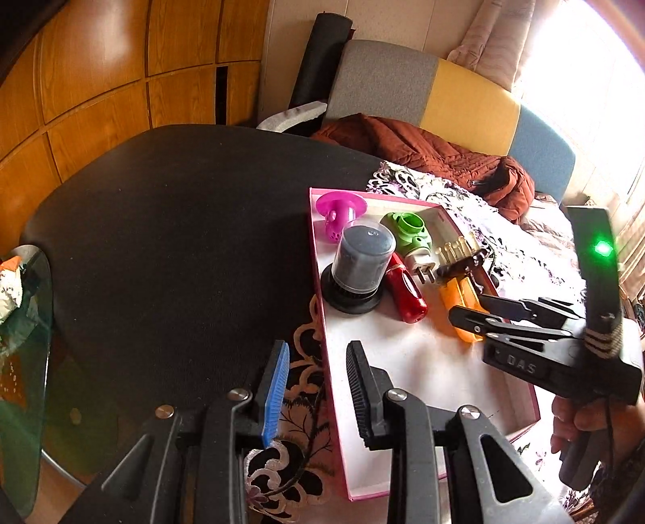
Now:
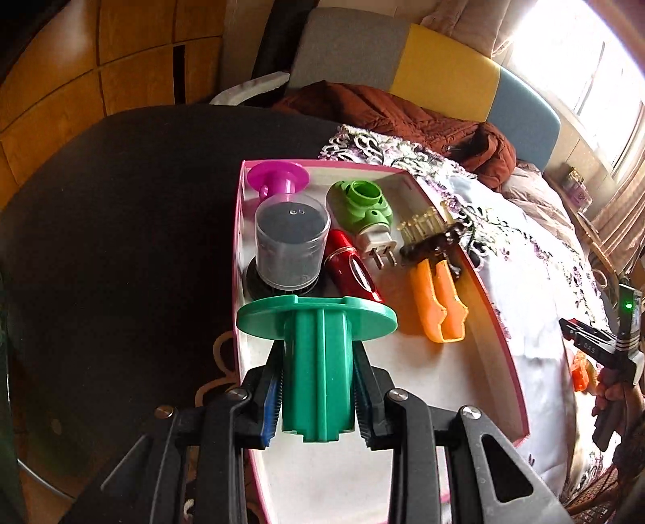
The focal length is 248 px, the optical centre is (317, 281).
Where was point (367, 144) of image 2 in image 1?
[406, 179]
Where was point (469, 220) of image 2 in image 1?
[490, 248]
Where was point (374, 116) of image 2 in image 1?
[407, 151]
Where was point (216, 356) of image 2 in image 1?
[294, 343]
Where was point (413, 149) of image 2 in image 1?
[444, 185]
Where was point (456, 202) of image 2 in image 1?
[480, 233]
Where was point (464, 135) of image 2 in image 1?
[487, 170]
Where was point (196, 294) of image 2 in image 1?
[274, 294]
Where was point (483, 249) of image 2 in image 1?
[501, 273]
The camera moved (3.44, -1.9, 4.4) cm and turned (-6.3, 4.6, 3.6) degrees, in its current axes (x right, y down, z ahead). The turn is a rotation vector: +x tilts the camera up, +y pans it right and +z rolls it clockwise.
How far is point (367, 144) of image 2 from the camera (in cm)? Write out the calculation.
Match in image 1: (406, 179)
Lens distortion: too large to triangulate
Depth by eye ≈ 32.1 cm
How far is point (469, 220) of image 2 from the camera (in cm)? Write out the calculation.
Match in image 1: (490, 248)
Lens distortion: too large to triangulate
Depth by eye ≈ 28.9 cm
